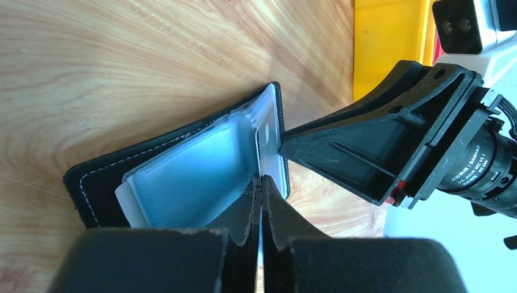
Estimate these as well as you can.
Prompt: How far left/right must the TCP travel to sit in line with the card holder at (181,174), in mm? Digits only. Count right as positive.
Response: -34

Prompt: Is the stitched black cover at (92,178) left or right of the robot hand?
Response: left

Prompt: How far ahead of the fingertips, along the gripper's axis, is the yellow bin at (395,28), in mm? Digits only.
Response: 208

